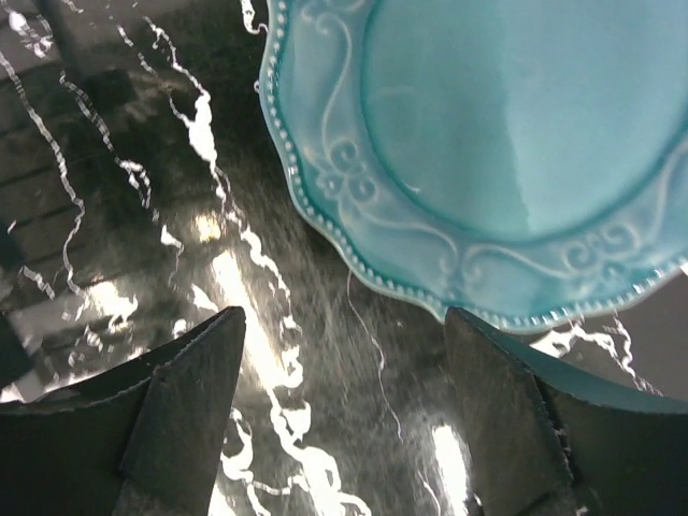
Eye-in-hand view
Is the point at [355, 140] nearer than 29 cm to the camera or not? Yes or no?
yes
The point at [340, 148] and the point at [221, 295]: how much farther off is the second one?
about 4.0 cm
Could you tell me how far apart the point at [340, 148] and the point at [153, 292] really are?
about 12.0 cm
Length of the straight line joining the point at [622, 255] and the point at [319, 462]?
about 18.8 cm
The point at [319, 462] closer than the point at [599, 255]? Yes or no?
no
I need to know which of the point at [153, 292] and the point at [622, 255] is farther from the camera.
the point at [153, 292]
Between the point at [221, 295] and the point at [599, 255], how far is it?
about 17.4 cm
